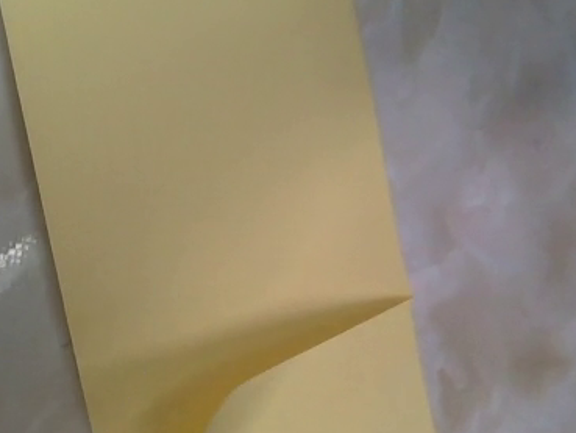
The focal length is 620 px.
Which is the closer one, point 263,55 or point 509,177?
point 263,55

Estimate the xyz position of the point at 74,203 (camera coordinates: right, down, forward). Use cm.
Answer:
(-4.5, -0.2, 12.9)

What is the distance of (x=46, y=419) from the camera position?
0.395ft

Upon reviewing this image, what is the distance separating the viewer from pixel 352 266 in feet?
0.547

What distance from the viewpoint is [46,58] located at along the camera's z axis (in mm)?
130

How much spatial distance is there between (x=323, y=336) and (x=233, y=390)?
29 mm

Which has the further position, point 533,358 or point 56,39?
point 533,358

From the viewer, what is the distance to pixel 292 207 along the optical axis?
159 millimetres

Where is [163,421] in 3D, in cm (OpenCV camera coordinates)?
(-2.8, 4.5, 13.3)

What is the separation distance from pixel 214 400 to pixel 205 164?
55 millimetres

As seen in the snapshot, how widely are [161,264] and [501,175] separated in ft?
0.401

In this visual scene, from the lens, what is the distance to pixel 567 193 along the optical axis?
224 mm

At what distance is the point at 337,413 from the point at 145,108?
9.0 centimetres

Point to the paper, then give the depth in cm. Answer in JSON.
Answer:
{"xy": [211, 150], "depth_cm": 14.8}

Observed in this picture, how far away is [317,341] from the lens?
0.517ft

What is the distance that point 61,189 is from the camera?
0.421 feet

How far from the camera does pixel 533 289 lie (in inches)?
8.15

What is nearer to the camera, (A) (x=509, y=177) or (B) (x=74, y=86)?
(B) (x=74, y=86)
